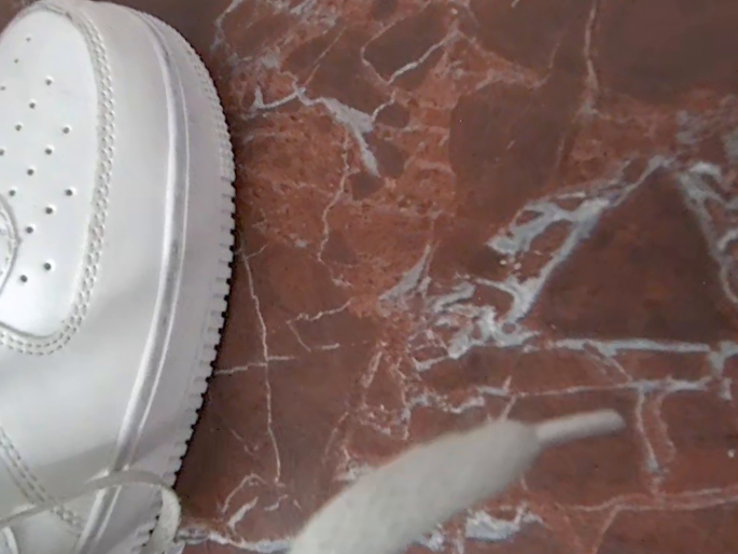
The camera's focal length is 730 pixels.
Question: how far is it the point at x=495, y=312 to the point at x=595, y=184
Use centimeters.
Answer: 3.9 centimetres

Question: Work out how far the point at x=195, y=407 is from the point at x=575, y=267. Use centimeters.
Answer: 11.5 centimetres

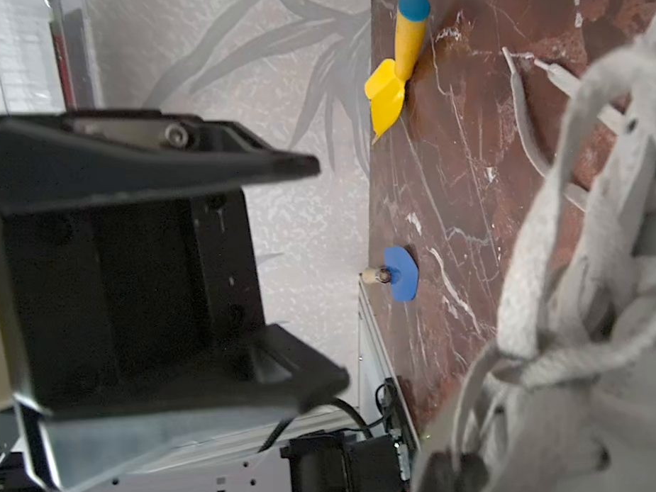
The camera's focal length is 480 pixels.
Question: how far is it the point at x=129, y=317 to the point at x=364, y=224
Use centimeters.
Answer: 65.1 centimetres

Question: Work out how far the point at x=306, y=352 is from the point at x=623, y=252. Use centimeters.
Answer: 9.1 centimetres

